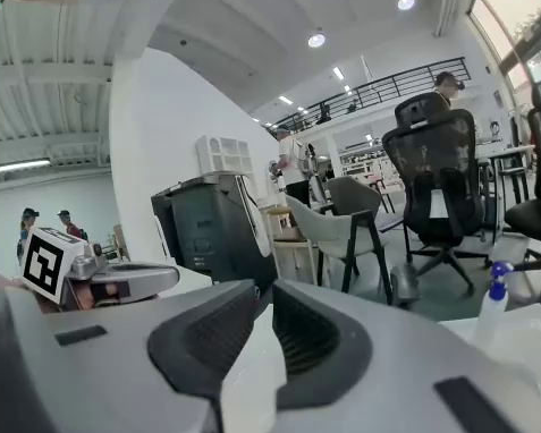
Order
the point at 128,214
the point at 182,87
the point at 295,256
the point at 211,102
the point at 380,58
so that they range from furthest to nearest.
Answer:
the point at 380,58
the point at 211,102
the point at 182,87
the point at 295,256
the point at 128,214

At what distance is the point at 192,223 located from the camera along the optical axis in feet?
3.969

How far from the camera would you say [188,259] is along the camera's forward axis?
1.286 meters

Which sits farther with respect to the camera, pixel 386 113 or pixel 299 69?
pixel 299 69

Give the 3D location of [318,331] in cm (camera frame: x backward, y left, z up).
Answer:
(-7.0, -2.2, -5.2)

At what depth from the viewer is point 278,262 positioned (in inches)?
59.63

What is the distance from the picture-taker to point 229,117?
3.129 m

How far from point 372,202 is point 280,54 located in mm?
6667

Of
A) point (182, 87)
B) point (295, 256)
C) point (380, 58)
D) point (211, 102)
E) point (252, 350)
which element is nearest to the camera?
point (252, 350)

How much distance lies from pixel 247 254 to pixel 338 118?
5.541 metres

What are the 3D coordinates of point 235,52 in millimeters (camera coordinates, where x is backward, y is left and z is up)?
(-4217, 1140, 5492)

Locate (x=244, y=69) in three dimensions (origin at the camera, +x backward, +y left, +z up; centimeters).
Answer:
(-508.0, 94.1, 551.3)

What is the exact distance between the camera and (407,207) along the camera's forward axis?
3.163 feet

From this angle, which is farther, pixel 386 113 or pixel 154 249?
pixel 386 113

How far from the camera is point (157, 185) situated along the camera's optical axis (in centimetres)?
191.8

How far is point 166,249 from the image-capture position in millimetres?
807

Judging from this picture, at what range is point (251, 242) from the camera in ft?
4.527

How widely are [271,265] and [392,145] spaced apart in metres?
1.328

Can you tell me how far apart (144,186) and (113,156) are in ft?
1.105

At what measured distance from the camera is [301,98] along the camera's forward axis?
5885 mm

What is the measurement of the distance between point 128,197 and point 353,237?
4.996 feet

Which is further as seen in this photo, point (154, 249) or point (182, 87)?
point (182, 87)

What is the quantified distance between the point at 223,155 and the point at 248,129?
140.9 cm
